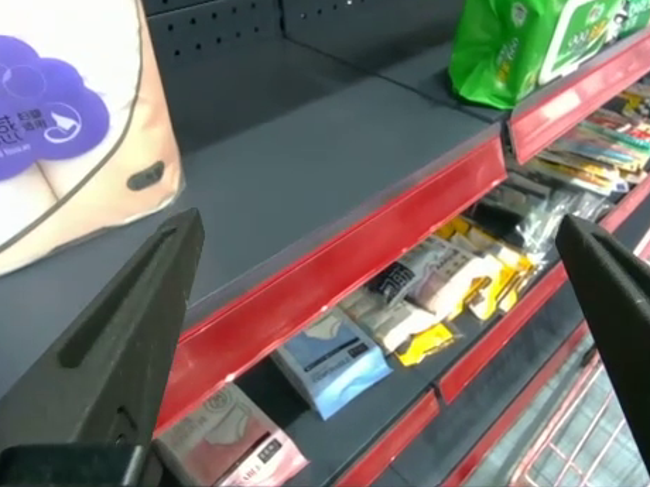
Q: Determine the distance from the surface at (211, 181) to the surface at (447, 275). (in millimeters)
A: 479 mm
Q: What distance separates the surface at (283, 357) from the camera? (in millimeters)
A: 651 mm
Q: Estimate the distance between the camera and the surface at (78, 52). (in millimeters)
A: 230 mm
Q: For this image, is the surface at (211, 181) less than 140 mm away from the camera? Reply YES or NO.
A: NO
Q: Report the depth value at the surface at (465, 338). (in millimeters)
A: 708 mm
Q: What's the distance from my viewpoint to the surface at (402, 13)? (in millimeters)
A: 604 mm
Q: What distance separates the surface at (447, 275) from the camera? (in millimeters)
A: 715 mm
